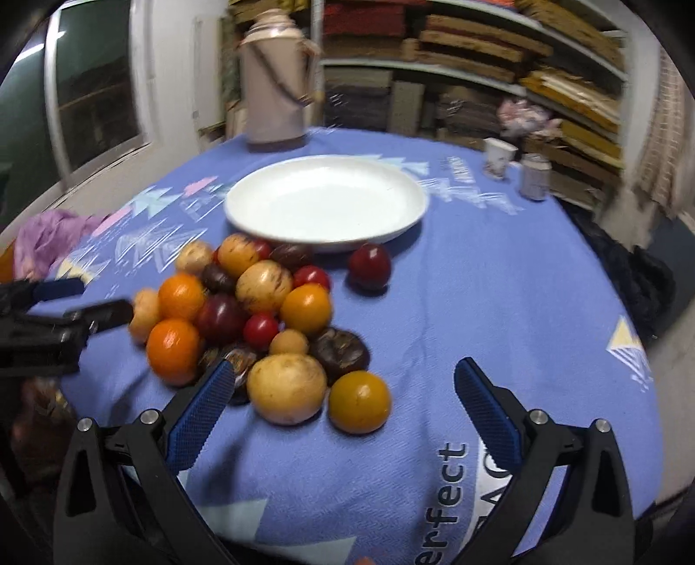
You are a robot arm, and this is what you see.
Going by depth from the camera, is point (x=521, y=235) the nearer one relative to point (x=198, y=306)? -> No
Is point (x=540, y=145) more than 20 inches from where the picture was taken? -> Yes
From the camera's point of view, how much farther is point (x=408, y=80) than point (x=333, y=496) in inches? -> 40.1
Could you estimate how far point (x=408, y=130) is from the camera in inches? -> 52.0
